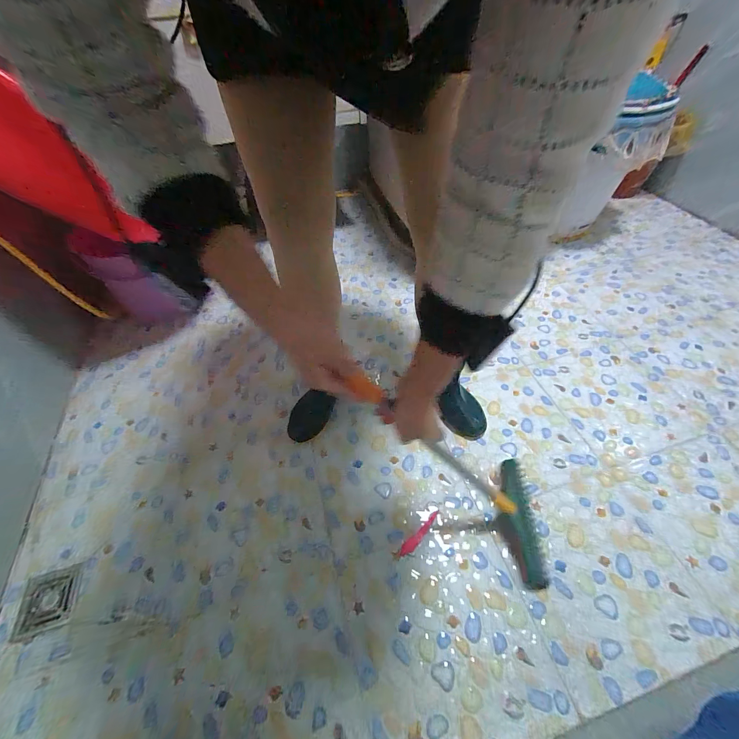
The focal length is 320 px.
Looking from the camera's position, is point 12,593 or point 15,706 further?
point 12,593

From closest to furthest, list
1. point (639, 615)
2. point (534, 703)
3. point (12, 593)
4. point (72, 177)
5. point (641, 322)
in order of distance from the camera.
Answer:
point (534, 703)
point (639, 615)
point (12, 593)
point (72, 177)
point (641, 322)

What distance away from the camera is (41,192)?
2.215ft

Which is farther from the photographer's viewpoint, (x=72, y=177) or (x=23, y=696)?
(x=72, y=177)

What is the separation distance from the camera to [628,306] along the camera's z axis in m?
1.011

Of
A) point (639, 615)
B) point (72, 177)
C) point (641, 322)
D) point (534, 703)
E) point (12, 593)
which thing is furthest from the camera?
point (641, 322)

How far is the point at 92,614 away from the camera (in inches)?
23.28

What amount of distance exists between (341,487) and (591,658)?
50.4cm

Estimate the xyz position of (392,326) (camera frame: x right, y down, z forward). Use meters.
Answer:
(0.072, -0.135, 1.018)

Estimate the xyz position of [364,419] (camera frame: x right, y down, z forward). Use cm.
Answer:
(-1.3, 12.5, 81.5)

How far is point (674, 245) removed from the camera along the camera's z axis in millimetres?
1198

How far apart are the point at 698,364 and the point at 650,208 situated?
89.3cm

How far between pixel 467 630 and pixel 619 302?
103.4 centimetres

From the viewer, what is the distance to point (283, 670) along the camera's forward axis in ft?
1.756

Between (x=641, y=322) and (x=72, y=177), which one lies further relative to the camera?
(x=641, y=322)

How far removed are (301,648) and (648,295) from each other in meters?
1.318

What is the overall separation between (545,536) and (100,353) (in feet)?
4.025

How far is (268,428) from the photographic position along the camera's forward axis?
2.676ft

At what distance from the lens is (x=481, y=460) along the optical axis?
2.419ft

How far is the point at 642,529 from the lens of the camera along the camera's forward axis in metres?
0.638

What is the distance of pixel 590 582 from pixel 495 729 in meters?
0.278

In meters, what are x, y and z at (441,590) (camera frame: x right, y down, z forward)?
(0.134, 0.410, 0.602)

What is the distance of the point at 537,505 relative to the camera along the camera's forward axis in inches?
26.06
